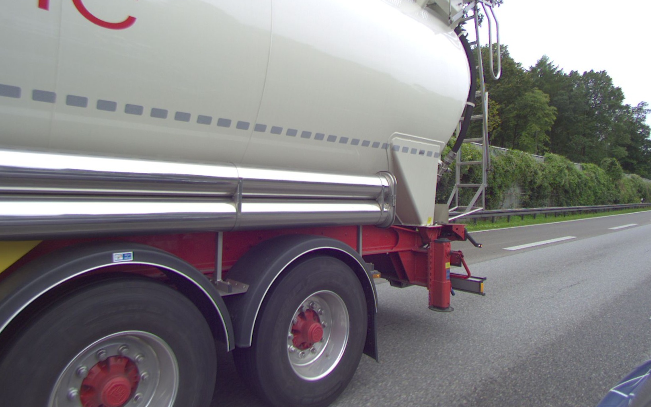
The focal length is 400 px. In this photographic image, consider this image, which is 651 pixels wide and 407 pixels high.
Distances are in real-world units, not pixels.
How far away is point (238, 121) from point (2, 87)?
3.68 feet

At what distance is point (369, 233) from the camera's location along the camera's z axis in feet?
12.9

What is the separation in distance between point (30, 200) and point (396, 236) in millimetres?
3308

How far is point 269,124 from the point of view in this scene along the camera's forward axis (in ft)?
8.13

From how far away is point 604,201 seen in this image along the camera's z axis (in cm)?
4014

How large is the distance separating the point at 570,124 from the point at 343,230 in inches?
3185

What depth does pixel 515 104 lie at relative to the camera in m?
50.3

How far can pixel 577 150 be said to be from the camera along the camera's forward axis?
72.1 meters

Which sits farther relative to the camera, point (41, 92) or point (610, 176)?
point (610, 176)

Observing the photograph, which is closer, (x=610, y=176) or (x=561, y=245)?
(x=561, y=245)

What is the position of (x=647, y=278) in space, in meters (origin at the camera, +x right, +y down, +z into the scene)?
(5.80, 1.30, 7.61)

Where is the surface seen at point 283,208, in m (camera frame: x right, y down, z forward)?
(-0.27, 0.03, 2.55)

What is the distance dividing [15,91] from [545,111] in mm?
58146

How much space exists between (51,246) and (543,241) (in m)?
14.1

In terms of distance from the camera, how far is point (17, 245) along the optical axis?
1872mm

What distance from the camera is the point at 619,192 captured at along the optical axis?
4207cm

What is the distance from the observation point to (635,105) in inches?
2834

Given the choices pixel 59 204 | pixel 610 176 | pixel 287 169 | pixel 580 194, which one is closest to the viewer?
pixel 287 169

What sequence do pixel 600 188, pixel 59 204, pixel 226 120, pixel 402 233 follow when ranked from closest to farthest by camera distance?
pixel 226 120, pixel 59 204, pixel 402 233, pixel 600 188

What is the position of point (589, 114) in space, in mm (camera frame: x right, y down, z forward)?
(43849, -14362, 68916)

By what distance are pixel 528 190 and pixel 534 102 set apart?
2721cm

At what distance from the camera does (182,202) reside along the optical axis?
3991mm
